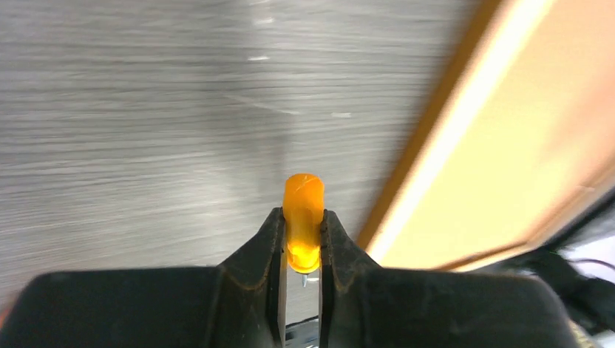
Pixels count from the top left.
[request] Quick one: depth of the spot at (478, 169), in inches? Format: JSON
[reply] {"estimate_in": 10.0}
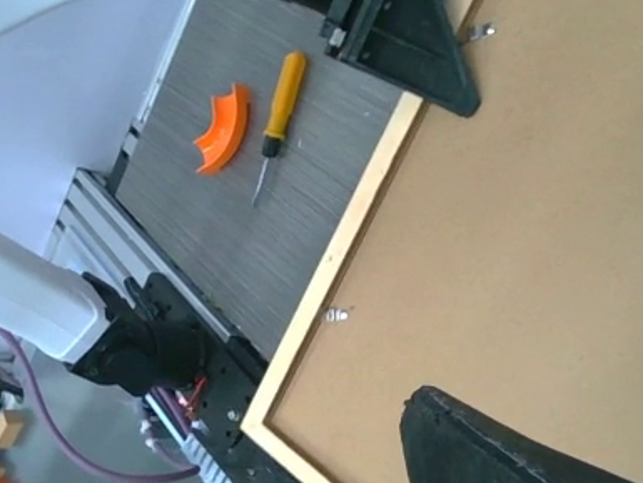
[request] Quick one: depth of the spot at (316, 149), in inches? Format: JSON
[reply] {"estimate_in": 24.3}
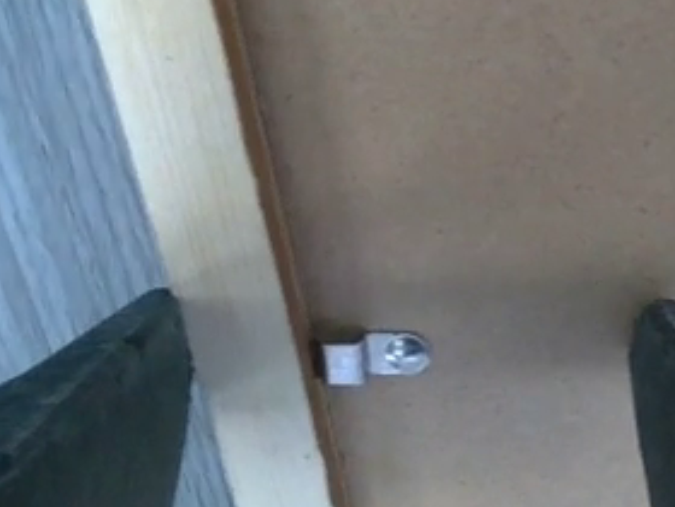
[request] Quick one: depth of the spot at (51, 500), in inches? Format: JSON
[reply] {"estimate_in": 3.8}
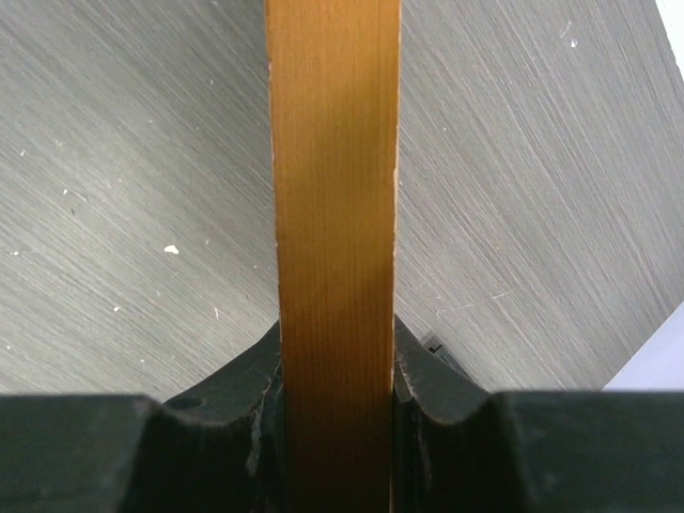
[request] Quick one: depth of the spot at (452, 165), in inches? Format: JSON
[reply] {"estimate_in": 17.1}
